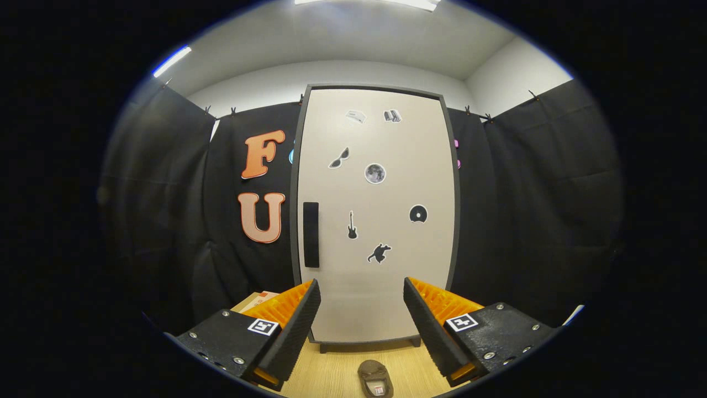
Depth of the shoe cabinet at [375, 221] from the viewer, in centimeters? Looks like 36.7 cm.
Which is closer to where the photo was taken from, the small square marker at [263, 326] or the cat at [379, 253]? The small square marker, it seems.
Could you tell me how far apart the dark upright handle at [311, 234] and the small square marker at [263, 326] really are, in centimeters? ~28.8 cm
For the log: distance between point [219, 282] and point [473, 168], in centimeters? About 190.5 cm apart.
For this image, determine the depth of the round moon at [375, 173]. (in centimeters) Its depth is about 36.7 cm.
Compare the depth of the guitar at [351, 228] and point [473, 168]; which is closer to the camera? Closer: the guitar at [351, 228]
